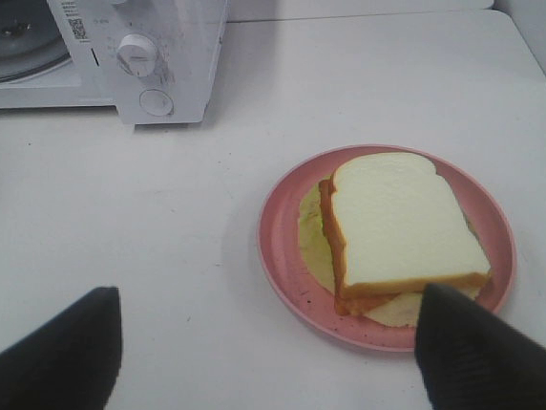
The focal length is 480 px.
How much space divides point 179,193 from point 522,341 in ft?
1.380

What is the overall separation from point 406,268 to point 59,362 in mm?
299

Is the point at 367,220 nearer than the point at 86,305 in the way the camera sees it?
No

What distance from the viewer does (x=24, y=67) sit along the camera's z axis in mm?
565

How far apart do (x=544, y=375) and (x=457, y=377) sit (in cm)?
2.5

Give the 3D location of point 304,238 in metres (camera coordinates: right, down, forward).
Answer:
(0.028, 0.029, 0.415)

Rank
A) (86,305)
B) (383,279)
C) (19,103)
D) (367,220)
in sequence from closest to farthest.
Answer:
(86,305) → (383,279) → (367,220) → (19,103)

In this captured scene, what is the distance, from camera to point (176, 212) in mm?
468

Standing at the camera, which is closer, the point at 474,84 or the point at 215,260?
the point at 215,260

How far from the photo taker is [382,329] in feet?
1.218

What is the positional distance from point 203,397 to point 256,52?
45.1cm

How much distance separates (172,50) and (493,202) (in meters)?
0.326

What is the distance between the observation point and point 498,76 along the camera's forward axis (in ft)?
1.882

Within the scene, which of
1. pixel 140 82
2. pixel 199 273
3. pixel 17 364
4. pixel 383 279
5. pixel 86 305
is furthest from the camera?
pixel 140 82

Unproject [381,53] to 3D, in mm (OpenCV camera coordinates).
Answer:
(141, -198, 620)

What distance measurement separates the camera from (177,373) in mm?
367

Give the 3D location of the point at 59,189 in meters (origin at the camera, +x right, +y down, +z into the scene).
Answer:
(-0.223, -0.016, 0.500)

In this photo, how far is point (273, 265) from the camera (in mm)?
411

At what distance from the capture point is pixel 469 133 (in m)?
0.514

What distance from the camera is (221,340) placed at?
380mm

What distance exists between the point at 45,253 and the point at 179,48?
0.232 m

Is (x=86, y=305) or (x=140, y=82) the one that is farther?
(x=140, y=82)

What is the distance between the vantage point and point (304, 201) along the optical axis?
0.438 meters
